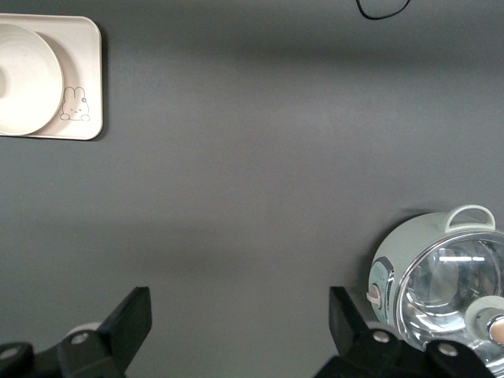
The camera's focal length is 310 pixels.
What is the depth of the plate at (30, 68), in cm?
56.8
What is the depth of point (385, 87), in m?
0.54
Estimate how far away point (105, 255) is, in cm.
61.8
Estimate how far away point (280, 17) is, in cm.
53.7
